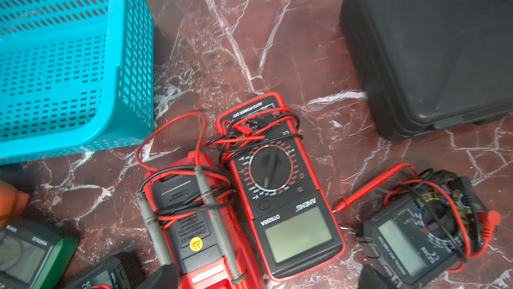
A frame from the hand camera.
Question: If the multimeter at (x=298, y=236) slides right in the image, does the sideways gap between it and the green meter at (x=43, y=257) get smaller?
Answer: No.

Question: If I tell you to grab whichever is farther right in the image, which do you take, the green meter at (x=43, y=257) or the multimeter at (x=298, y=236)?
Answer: The multimeter.

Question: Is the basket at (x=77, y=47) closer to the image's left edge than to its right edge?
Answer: Yes.

